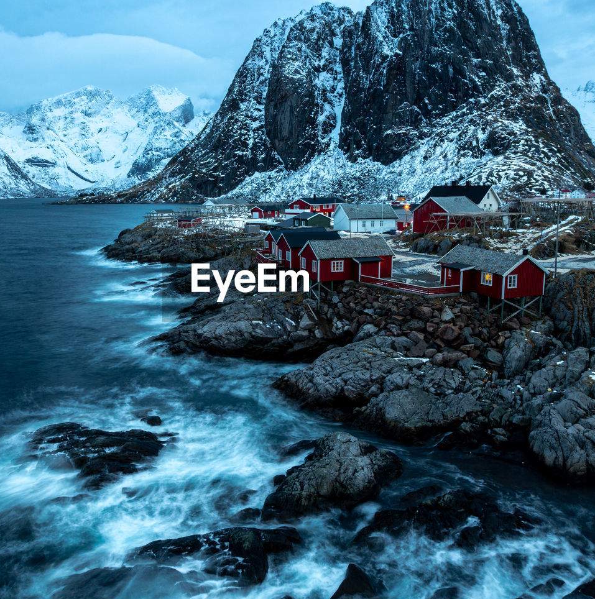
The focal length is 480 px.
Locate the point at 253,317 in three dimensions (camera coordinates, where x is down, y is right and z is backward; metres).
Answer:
(1.36, -3.45, -36.84)

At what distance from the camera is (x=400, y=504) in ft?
64.0

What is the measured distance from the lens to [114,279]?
63.1 m

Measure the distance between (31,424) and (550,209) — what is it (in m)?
73.7

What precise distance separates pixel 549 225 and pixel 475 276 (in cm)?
3022

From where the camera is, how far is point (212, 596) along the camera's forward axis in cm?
1527

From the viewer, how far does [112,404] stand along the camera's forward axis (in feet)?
92.0

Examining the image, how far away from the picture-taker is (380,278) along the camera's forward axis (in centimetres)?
4012

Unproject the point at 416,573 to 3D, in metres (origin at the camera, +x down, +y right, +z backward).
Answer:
(9.03, 3.90, -16.30)

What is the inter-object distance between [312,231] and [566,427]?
105 ft

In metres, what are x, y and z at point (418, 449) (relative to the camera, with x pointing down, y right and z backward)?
(7.27, 5.87, -23.69)

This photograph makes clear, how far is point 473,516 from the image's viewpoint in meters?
18.8

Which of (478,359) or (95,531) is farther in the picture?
(478,359)

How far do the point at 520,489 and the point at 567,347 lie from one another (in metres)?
14.7

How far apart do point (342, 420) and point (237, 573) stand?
11.8 metres

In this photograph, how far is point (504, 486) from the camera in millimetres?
20620

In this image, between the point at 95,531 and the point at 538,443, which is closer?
the point at 95,531

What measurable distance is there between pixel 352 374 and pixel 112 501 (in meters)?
14.6

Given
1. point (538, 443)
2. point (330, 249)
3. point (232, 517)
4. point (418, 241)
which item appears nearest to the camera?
point (232, 517)

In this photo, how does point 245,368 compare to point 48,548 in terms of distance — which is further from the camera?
point 245,368

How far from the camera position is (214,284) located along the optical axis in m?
54.1

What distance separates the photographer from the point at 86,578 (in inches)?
627

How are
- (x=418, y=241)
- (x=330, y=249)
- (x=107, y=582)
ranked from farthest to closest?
1. (x=418, y=241)
2. (x=330, y=249)
3. (x=107, y=582)
